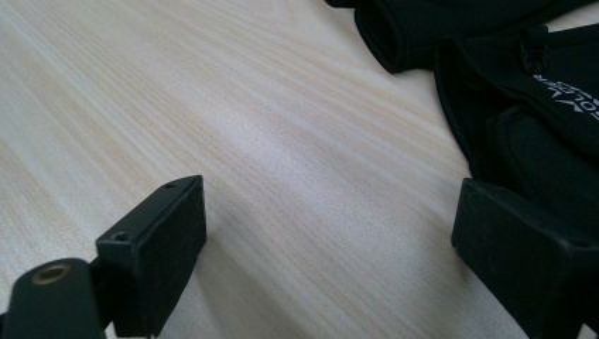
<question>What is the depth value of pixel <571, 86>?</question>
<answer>I'd estimate 0.119 meters.</answer>
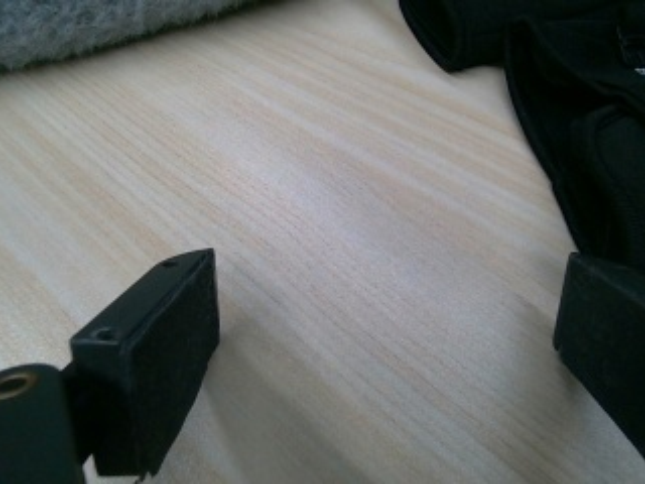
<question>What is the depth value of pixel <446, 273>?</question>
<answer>I'd estimate 0.109 meters.</answer>
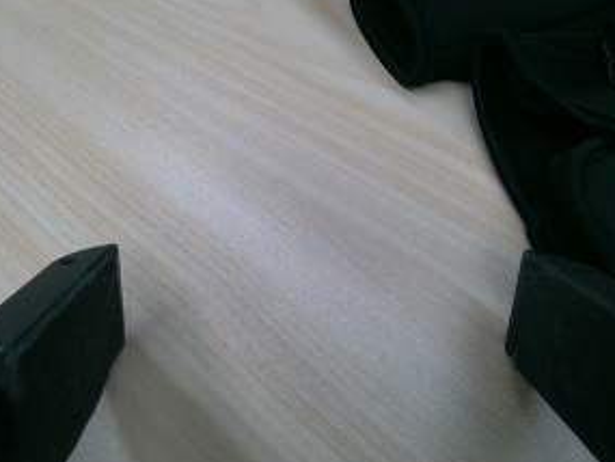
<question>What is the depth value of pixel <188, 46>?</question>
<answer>I'd estimate 0.144 meters.</answer>
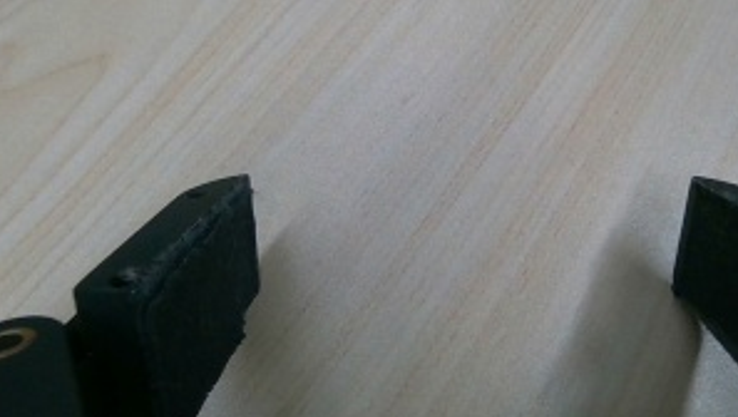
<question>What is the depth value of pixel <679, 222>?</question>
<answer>I'd estimate 0.104 meters.</answer>
